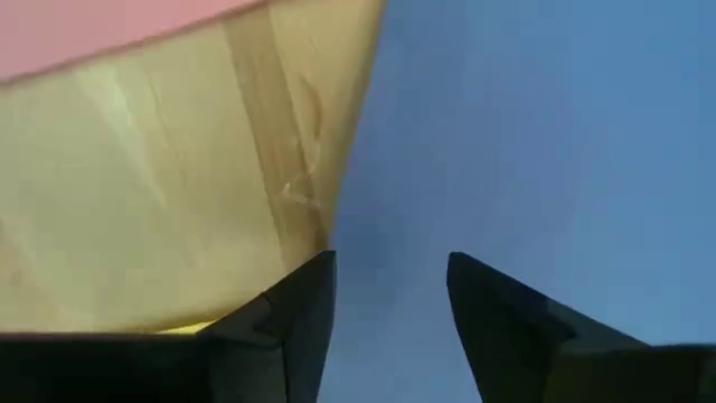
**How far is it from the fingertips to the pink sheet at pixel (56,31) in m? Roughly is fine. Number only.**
0.11

